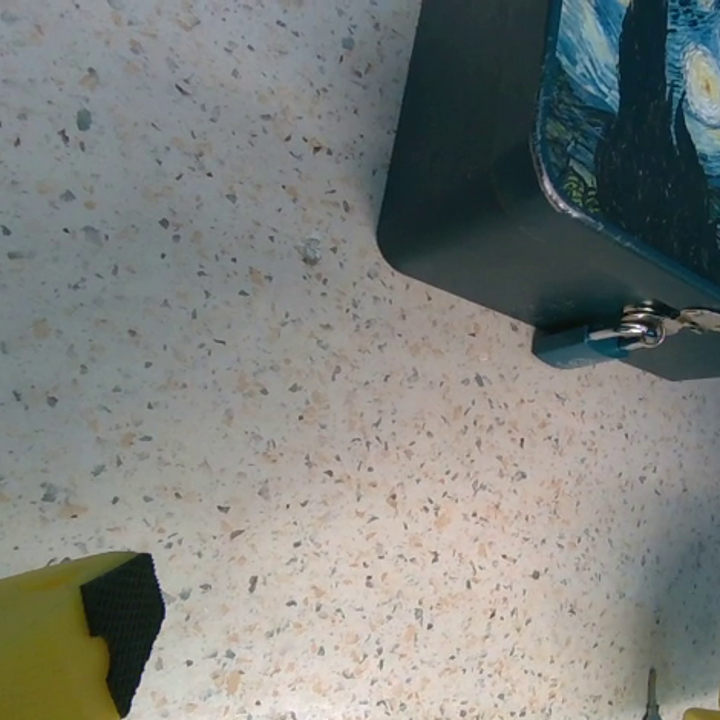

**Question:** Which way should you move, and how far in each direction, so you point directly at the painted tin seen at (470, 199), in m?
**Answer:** 0.005 meters right, then 0.042 meters up

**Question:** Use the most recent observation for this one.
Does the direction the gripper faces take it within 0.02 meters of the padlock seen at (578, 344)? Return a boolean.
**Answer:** false

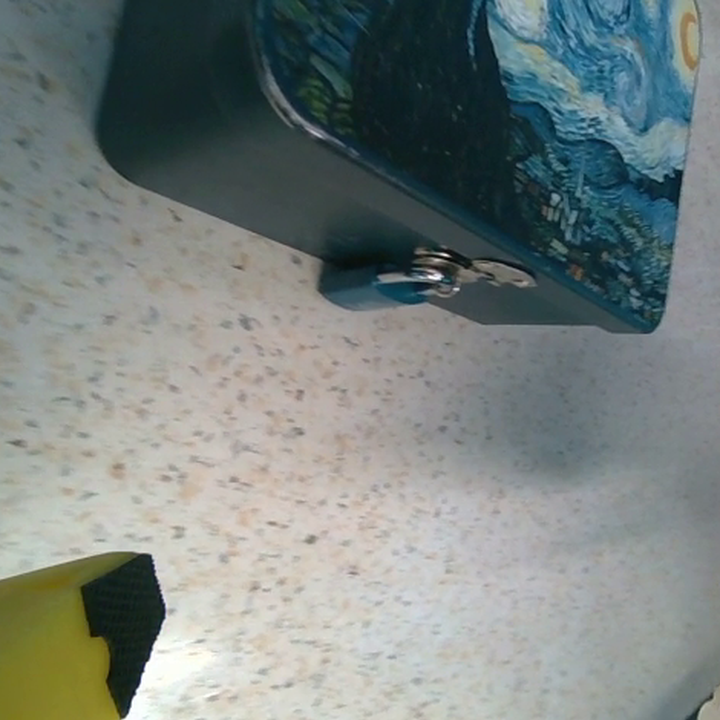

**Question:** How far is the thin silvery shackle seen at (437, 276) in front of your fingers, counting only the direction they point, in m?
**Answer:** ~0.098 meters

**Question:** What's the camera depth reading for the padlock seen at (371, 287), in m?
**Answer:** ~0.178 meters

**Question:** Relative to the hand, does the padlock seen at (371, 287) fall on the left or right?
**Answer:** left

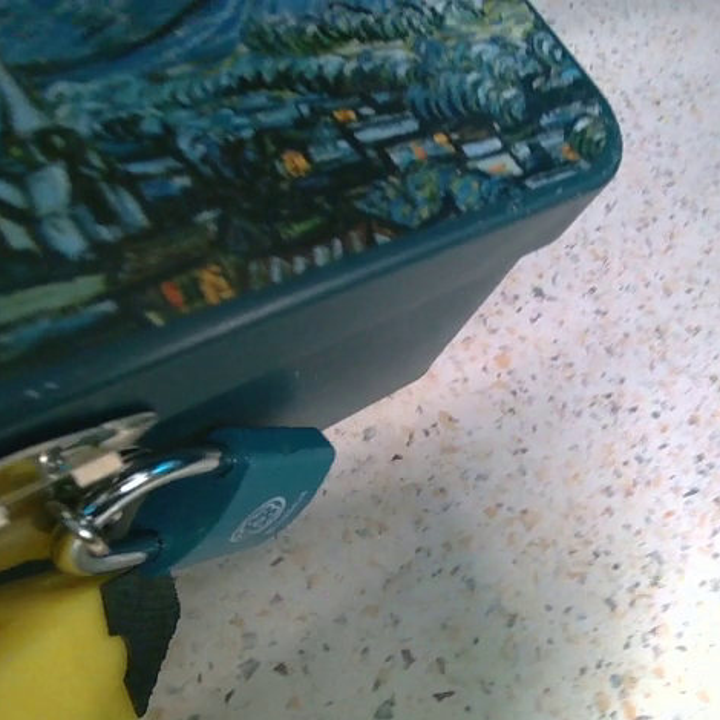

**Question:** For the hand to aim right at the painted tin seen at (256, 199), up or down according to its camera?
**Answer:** up

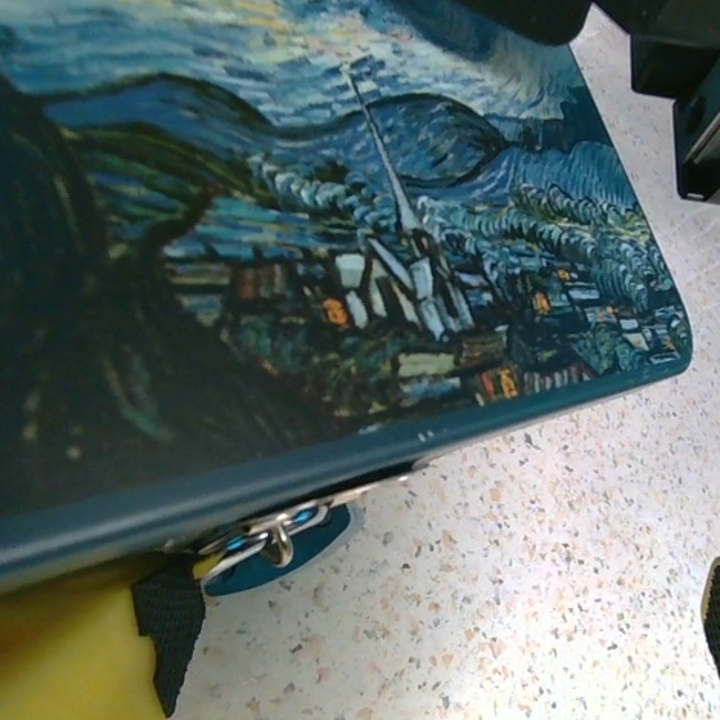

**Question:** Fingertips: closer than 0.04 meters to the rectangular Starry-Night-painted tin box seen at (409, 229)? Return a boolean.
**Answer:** false

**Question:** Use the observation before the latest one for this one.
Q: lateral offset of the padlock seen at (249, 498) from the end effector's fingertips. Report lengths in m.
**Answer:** 0.028 meters left

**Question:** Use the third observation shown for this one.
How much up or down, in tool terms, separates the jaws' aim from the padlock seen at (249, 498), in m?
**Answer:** 0.019 meters up

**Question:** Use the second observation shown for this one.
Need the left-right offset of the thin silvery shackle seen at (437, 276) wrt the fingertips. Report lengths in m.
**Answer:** 0.004 meters left

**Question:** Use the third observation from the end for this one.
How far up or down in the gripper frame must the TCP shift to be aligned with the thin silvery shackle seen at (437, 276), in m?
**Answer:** 0.018 meters up

